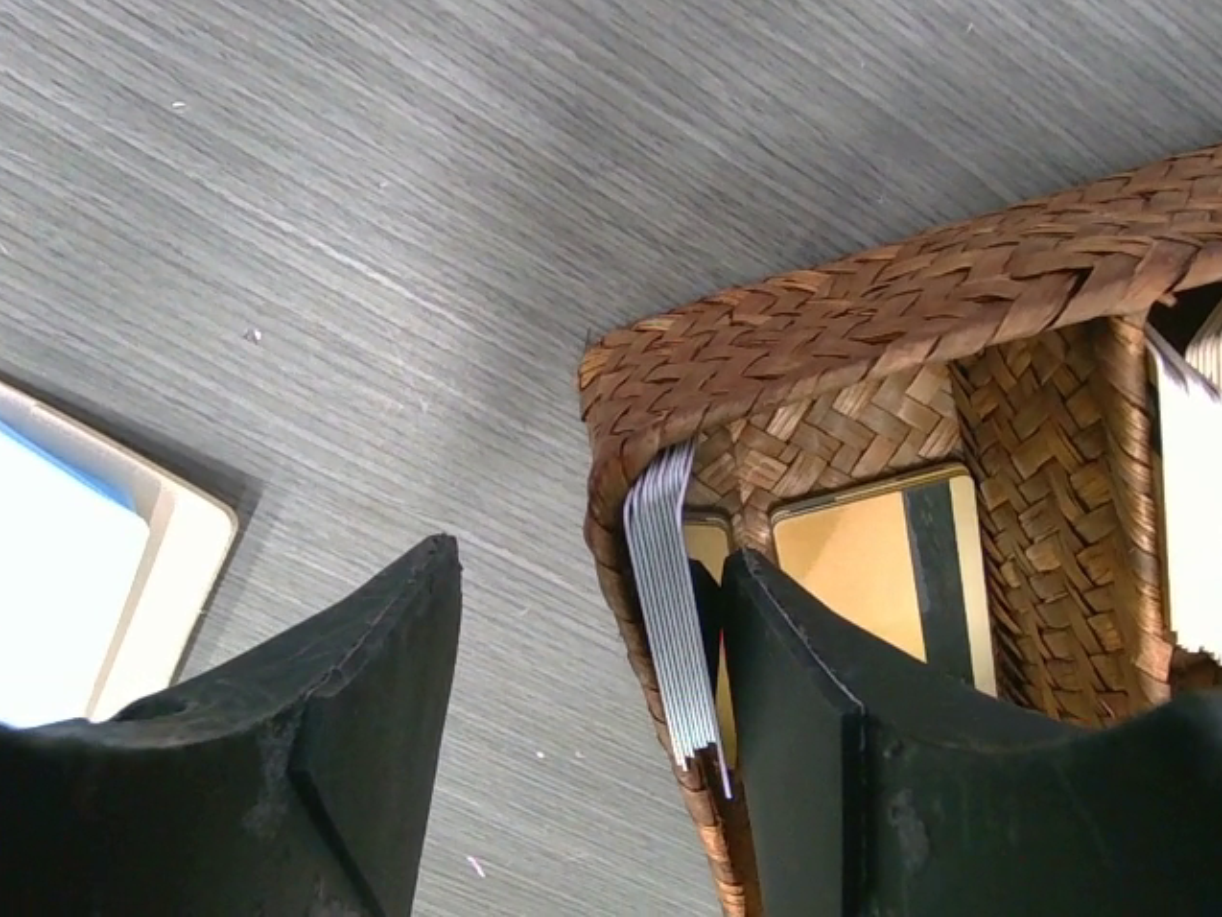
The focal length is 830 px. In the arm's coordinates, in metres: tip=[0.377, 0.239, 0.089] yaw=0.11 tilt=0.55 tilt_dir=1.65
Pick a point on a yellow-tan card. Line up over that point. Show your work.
Yellow-tan card: pixel (862, 572)
Spot straight below the gripper: (589, 434)
Error right in the picture ≈ 0.074 m
Error up in the picture ≈ -0.038 m
Picture right, in the arm's axes = (cos(yaw), sin(yaw)) = (cos(0.11), sin(0.11)) = (0.994, 0.110)
Picture up, in the arm's axes = (-sin(yaw), cos(yaw)) = (-0.110, 0.994)
Move = error right * picture right + error up * picture up = 0.074 * (0.994, 0.110) + (-0.038) * (-0.110, 0.994) = (0.078, -0.030) m
Goal = tip + move = (0.377, 0.239) + (0.078, -0.030) = (0.455, 0.209) m
Length of the move = sqrt(0.078^2 + (-0.030)^2) = 0.084 m
Lined up before moving (within 0.02 m)? 0.084 >= 0.02, so no
